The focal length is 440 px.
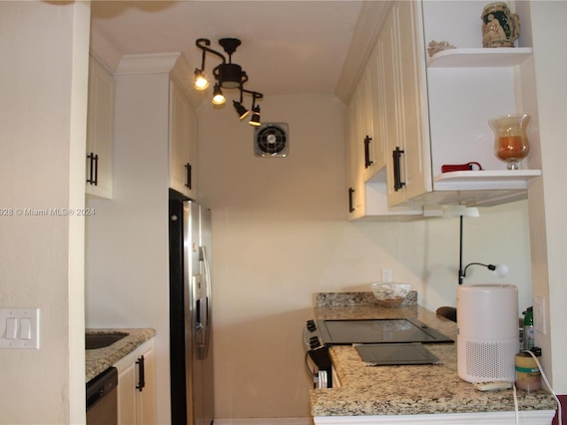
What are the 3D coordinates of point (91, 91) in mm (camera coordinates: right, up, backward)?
(-1034, 653, -2365)

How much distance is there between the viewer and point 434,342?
2036 mm

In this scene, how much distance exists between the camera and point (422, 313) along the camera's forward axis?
2.89m

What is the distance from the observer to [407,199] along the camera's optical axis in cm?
181

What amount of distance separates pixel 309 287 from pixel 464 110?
2.12 metres

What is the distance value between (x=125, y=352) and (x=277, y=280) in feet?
4.72

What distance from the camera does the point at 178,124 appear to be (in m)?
2.87

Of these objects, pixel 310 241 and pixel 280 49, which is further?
pixel 310 241

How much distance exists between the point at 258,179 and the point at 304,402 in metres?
1.75

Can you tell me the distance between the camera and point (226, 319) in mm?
3347

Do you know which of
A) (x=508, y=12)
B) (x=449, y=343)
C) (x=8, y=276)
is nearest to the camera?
(x=8, y=276)

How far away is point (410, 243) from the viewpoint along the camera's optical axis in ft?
11.0

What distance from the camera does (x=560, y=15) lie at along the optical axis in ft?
4.59

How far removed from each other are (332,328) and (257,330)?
102 centimetres

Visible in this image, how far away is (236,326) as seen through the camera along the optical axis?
334 cm

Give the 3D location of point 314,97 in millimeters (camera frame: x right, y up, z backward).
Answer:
(250, 917, -3485)

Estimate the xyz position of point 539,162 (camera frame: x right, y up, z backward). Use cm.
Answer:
(81, 16, -138)

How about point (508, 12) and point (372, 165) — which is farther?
point (372, 165)

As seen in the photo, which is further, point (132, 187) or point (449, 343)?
point (132, 187)

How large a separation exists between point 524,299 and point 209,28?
2.87 metres

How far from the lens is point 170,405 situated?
2.58 meters

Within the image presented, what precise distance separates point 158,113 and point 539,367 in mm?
2309

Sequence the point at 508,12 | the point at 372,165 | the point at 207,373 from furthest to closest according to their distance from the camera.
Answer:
1. the point at 207,373
2. the point at 372,165
3. the point at 508,12
